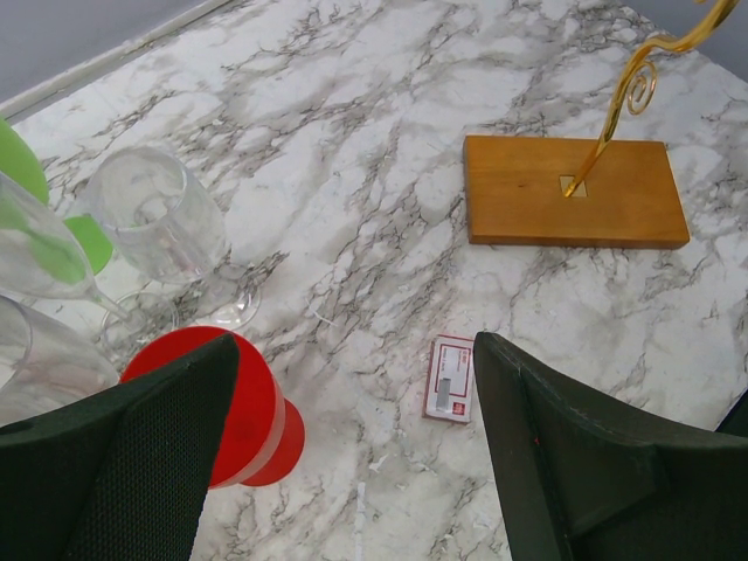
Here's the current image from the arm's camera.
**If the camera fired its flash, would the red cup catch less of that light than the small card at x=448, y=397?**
no

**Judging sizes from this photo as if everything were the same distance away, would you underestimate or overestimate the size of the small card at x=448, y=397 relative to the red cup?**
underestimate

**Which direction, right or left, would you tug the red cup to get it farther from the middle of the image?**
left

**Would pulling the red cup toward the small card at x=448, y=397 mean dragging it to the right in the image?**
yes

